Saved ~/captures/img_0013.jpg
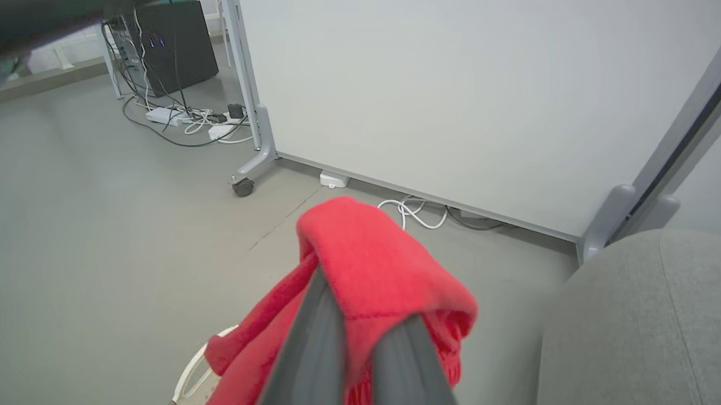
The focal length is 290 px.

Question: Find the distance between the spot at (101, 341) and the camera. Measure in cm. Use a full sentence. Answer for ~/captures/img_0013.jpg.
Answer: The spot at (101, 341) has a depth from the camera of 54 cm.

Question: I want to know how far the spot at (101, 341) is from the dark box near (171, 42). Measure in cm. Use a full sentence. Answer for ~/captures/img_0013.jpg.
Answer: Measured in 3D, the distance from the spot at (101, 341) to the dark box near (171, 42) is 163 cm.

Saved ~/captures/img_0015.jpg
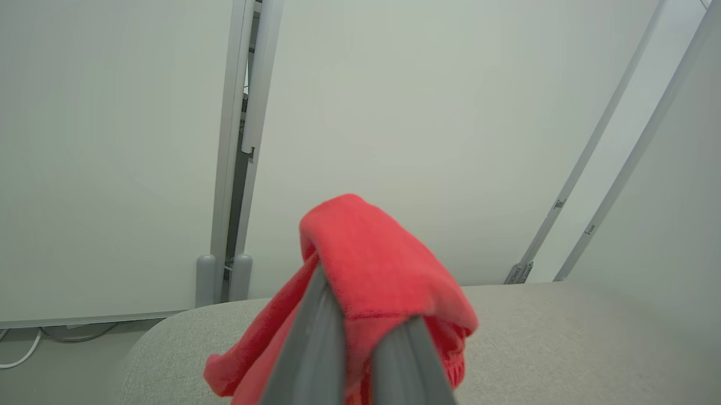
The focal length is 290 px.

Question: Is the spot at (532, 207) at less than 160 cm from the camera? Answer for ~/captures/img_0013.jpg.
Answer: Yes

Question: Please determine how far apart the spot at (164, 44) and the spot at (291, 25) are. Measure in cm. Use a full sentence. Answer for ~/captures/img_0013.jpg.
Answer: The distance of the spot at (164, 44) from the spot at (291, 25) is about 129 cm.

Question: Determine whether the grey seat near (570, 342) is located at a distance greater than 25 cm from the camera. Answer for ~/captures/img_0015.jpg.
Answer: Yes

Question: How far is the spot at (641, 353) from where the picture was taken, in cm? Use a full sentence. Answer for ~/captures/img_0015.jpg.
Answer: The spot at (641, 353) sits 47 cm from the camera.

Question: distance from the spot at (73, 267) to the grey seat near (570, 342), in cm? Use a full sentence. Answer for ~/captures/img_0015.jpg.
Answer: From the spot at (73, 267) to the grey seat near (570, 342) it is 91 cm.

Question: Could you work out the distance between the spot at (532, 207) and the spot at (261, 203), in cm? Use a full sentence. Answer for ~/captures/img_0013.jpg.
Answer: The actual distance between the spot at (532, 207) and the spot at (261, 203) is close to 75 cm.

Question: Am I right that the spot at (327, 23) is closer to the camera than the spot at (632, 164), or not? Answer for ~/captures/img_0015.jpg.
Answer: Yes

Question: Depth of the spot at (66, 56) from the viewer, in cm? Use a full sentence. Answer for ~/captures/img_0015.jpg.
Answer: The spot at (66, 56) sits 38 cm from the camera.

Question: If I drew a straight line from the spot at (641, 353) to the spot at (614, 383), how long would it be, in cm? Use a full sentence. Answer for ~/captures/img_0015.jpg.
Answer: A string stretched from the spot at (641, 353) to the spot at (614, 383) would measure 15 cm.

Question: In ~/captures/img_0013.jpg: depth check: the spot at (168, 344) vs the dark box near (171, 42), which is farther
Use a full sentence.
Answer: Comparing the dark box near (171, 42) and the spot at (168, 344), the more distant object is the dark box near (171, 42).

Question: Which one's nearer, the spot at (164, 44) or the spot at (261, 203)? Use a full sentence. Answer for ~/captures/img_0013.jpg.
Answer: Looking at the spot at (164, 44) and the spot at (261, 203), the camera sits closer to the spot at (261, 203).

